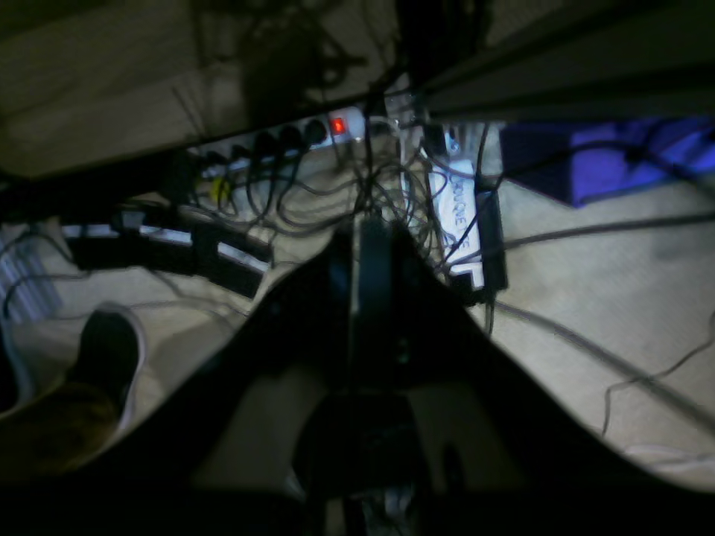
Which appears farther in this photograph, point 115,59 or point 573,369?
point 573,369

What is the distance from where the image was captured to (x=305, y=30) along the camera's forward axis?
577 mm

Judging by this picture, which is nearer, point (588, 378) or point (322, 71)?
point (322, 71)

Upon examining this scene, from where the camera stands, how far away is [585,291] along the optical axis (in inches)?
27.62

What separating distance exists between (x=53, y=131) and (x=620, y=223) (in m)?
0.92

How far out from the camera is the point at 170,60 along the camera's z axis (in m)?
0.60

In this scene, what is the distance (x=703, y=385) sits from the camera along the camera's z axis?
2.448ft

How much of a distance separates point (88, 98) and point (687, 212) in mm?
961

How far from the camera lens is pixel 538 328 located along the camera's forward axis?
72.6 centimetres

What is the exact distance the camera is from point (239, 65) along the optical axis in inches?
23.47

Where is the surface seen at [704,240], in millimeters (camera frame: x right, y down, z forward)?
(585, -46, 656)

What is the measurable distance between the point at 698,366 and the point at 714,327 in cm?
8.3

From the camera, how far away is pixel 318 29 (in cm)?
57.6

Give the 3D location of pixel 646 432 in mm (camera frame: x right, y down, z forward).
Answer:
(583, 331, 785)

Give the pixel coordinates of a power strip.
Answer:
[281,137]

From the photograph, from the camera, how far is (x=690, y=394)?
2.472 feet

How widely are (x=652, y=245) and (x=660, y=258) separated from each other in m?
0.03
